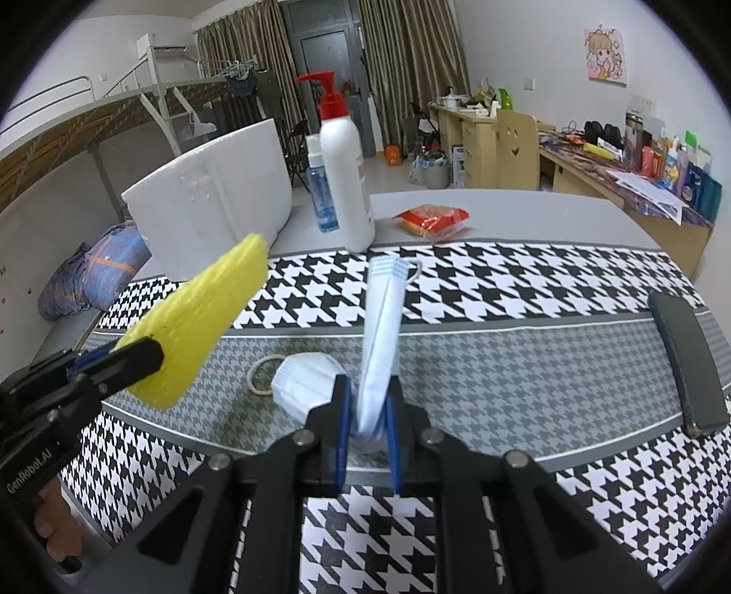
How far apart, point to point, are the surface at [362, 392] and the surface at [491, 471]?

2.2 in

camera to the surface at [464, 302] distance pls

8.9 in

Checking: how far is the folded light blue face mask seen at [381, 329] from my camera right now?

4.6 in

